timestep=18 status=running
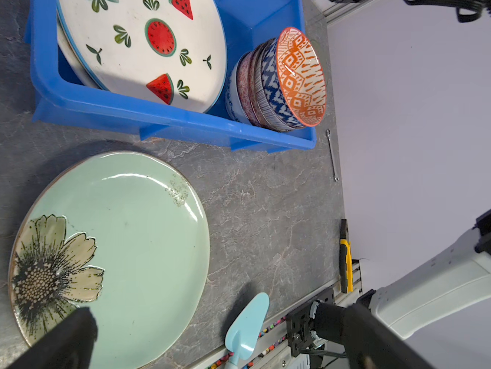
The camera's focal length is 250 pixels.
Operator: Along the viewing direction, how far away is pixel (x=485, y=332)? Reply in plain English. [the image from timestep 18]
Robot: The camera is 65.6 centimeters from pixel (x=485, y=332).
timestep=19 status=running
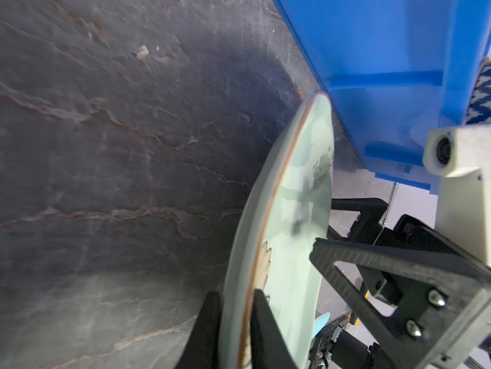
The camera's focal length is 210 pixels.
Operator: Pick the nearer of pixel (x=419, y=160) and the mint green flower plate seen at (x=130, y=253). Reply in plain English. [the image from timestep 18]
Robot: The mint green flower plate seen at (x=130, y=253) is closer.
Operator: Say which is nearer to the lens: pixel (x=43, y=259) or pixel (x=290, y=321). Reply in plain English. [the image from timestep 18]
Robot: Pixel (x=43, y=259) is closest.
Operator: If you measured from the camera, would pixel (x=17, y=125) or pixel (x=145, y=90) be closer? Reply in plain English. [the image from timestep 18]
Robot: Pixel (x=17, y=125) is closer.
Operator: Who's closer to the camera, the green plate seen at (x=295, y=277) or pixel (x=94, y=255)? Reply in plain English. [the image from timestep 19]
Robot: Going with pixel (x=94, y=255).
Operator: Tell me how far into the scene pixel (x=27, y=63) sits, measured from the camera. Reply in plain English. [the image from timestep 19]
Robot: About 6.5 centimeters.
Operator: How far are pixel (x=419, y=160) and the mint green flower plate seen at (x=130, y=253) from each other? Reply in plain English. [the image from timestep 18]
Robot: approx 72.8 centimeters
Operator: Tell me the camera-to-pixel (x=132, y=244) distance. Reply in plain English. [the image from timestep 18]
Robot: Its depth is about 25.2 centimeters.
